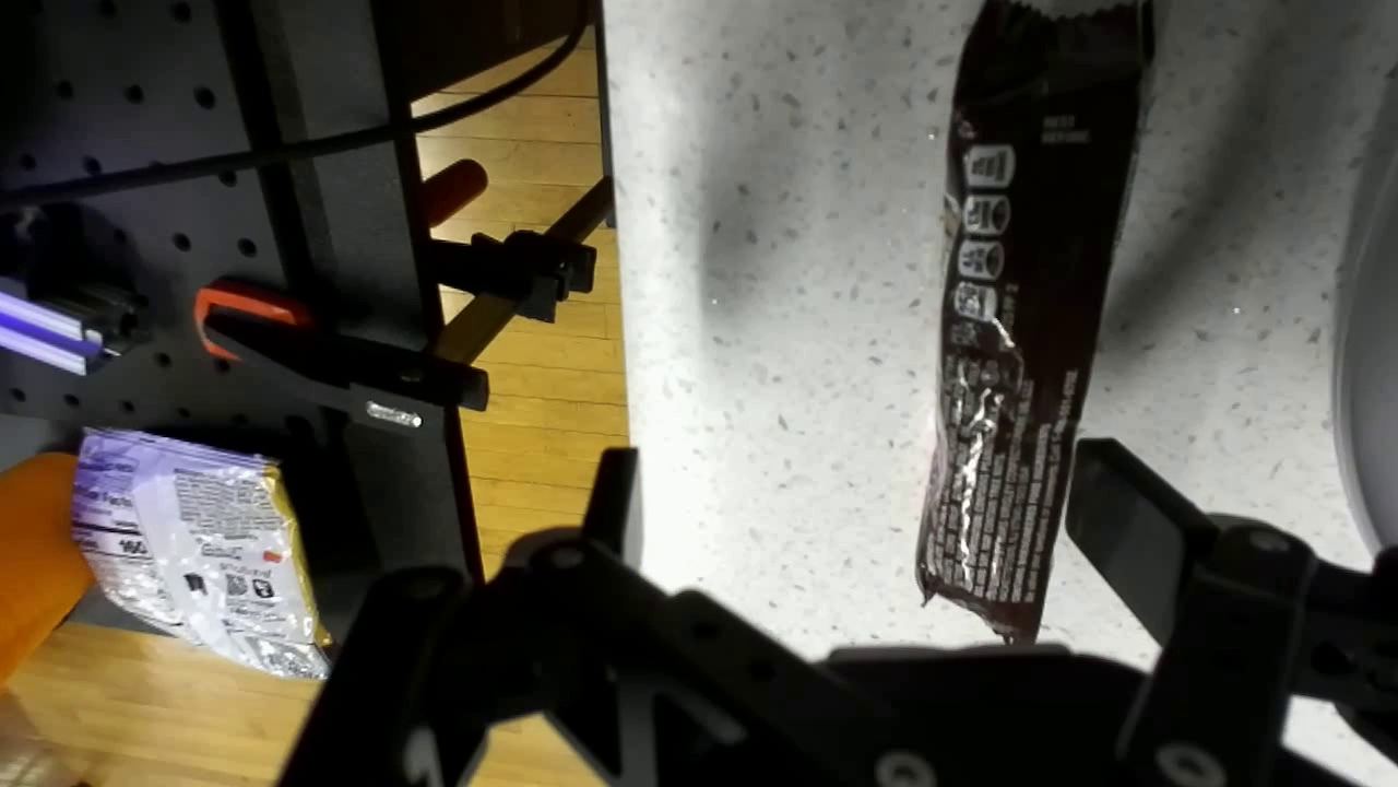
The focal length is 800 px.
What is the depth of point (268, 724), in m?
1.897
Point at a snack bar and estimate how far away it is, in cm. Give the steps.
Location: (1010, 382)
Edges: (942, 299), (1100, 325)
Span in the image = √((1100 - 942)² + (325 - 299)²) = 160 px
Real span ≈ 2.9 cm
Depth = focal length · real span / span in the image = 800 · 2.9 / 160 = 14.5 cm
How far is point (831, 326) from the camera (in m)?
0.186
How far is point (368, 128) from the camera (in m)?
0.263
